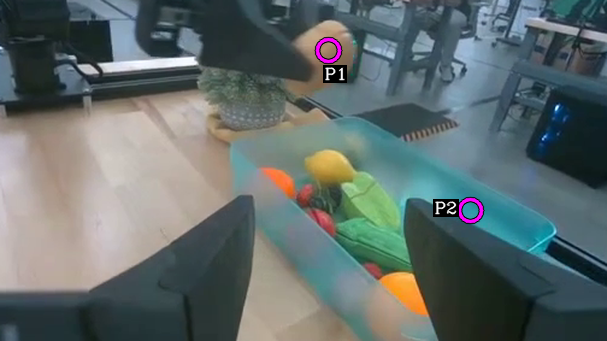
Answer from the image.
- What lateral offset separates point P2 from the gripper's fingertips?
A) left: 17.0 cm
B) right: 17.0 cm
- B
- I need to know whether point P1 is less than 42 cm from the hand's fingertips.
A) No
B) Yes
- B
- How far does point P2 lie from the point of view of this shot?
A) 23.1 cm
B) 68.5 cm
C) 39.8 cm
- C
